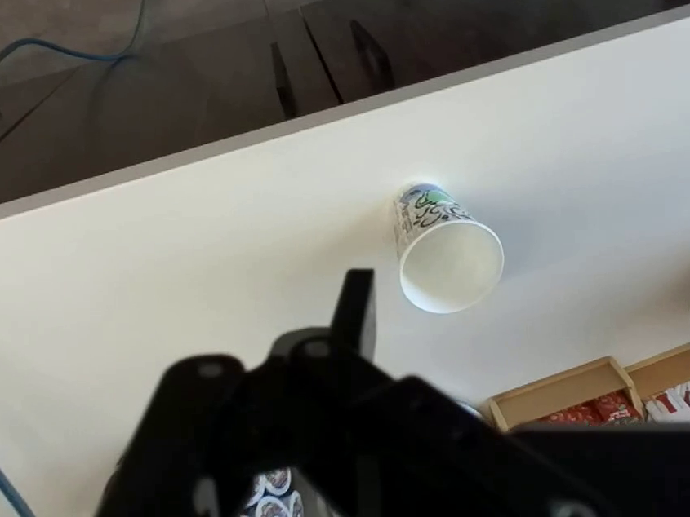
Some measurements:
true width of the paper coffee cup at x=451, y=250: 8.3 cm
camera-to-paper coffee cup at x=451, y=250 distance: 49.5 cm
